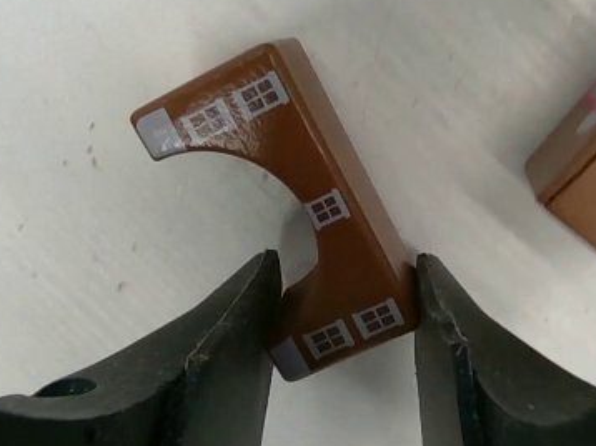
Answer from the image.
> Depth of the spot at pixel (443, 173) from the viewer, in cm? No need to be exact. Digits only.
15
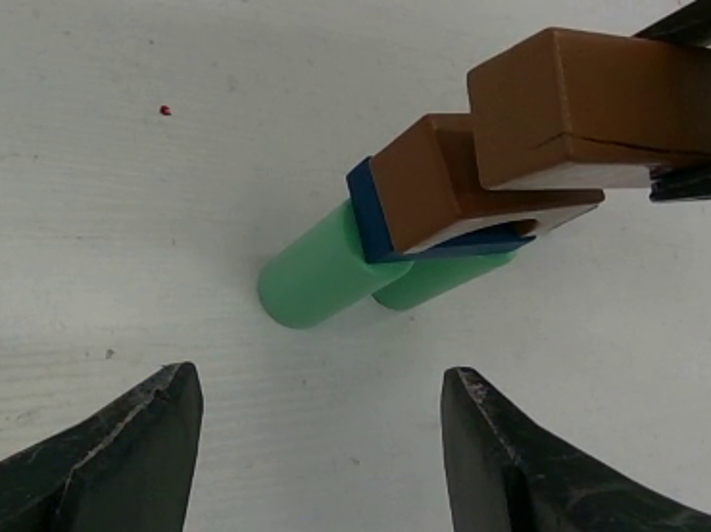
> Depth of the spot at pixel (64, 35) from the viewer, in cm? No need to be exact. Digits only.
27
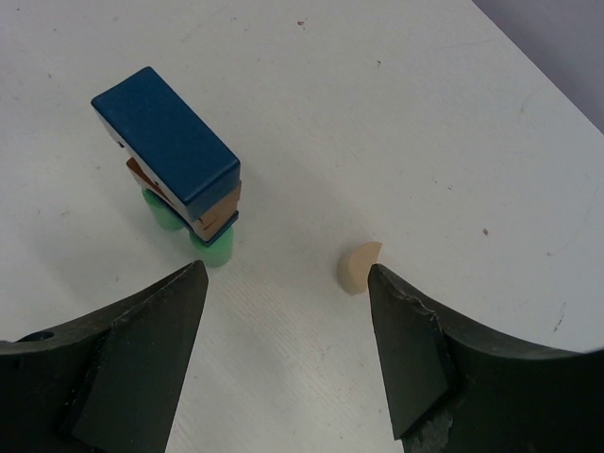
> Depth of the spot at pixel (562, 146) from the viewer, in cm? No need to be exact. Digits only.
42
